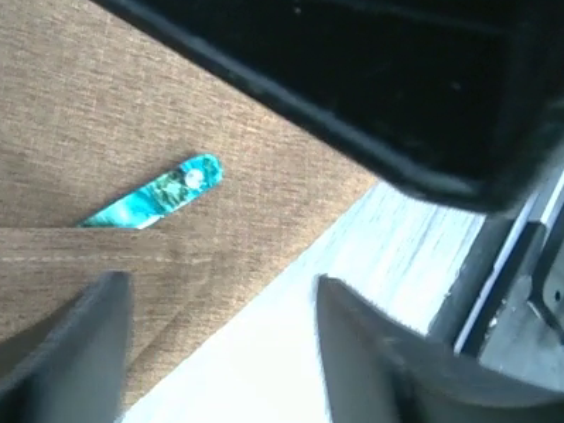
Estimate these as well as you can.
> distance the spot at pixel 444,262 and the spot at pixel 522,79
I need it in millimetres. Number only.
244
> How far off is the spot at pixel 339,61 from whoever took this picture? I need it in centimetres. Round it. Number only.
5
